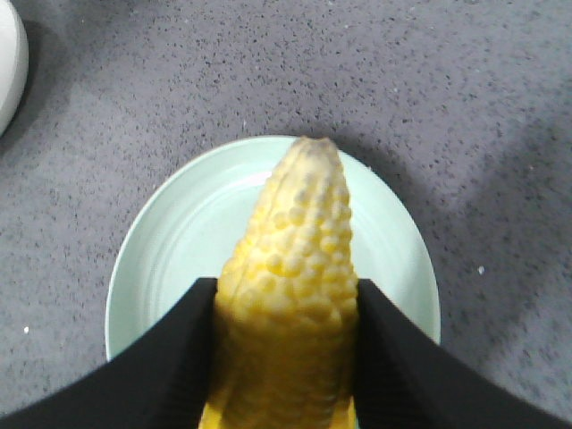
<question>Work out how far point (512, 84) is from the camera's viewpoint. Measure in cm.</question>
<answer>26.2 cm.</answer>
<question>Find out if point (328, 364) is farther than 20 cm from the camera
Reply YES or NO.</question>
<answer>NO.</answer>
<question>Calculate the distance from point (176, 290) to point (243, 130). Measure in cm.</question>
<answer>11.9 cm.</answer>
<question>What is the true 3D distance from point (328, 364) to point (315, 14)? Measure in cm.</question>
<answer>27.9 cm.</answer>
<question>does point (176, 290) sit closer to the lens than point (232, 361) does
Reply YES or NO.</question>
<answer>NO.</answer>
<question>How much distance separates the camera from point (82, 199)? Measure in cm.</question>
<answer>34.5 cm.</answer>
